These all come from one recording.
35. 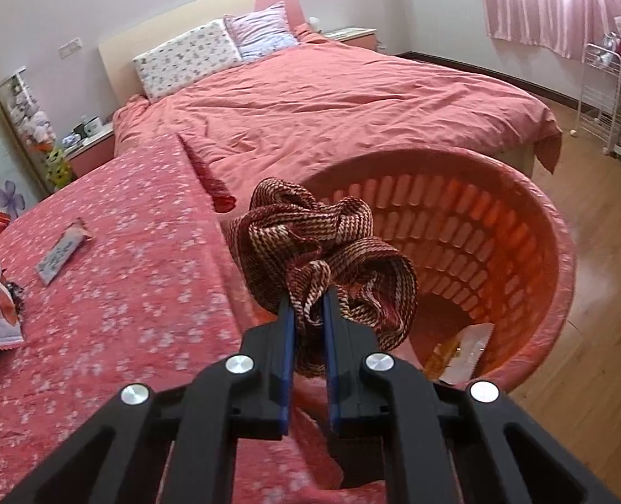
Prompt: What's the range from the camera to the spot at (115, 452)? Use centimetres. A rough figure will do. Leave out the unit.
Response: 5

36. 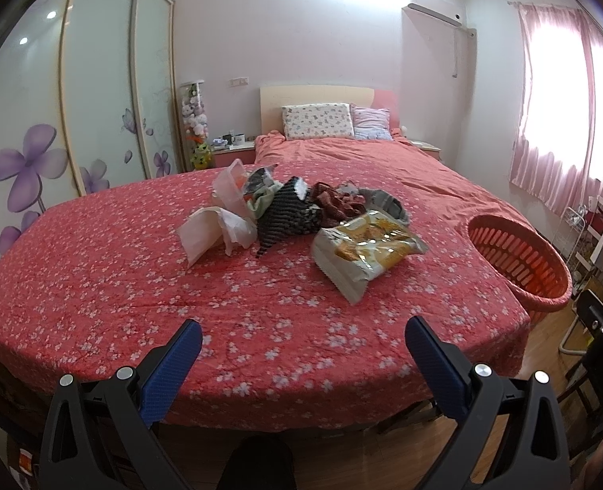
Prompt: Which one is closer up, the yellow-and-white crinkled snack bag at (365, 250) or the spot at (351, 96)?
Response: yellow-and-white crinkled snack bag at (365, 250)

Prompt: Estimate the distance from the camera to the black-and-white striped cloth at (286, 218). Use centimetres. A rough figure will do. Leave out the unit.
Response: 24

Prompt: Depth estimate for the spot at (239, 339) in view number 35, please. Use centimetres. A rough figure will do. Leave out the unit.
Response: 22

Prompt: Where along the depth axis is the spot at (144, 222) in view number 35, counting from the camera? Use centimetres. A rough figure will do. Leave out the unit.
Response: 34

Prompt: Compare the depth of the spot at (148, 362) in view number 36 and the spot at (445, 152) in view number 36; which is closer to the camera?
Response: spot at (148, 362) in view number 36

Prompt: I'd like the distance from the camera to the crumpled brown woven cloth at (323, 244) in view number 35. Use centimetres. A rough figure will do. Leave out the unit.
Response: 13

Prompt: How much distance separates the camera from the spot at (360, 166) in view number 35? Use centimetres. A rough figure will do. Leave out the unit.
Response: 35

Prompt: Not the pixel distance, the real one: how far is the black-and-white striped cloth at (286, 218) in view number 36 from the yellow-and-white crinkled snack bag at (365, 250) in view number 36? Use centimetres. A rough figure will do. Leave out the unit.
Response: 9

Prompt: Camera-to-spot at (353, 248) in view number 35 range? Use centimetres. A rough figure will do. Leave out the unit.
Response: 13

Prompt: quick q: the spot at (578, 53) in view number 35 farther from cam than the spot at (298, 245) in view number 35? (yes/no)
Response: Yes

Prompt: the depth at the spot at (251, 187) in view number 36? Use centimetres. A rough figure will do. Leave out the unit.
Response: 26

